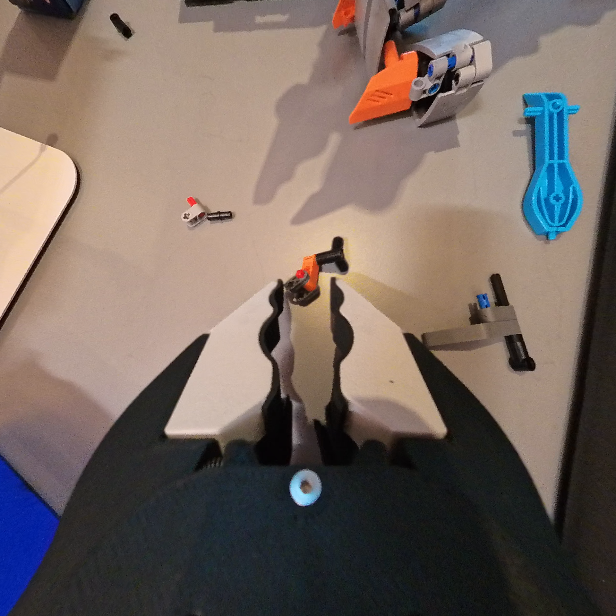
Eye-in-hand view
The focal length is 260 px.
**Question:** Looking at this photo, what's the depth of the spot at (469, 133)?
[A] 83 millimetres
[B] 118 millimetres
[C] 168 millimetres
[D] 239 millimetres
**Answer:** [C]

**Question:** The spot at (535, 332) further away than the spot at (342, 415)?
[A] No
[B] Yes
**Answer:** [B]

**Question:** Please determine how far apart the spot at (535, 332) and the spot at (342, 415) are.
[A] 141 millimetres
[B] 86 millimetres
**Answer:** [A]

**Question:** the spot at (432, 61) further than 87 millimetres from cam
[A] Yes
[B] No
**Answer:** [A]

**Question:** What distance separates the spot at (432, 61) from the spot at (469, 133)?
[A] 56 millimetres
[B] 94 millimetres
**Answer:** [A]

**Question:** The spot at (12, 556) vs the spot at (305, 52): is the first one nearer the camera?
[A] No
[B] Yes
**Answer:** [B]

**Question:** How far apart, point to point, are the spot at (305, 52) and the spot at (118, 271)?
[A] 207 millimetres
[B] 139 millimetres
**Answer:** [A]

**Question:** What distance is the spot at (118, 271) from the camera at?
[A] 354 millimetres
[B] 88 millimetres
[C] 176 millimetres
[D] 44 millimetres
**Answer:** [C]

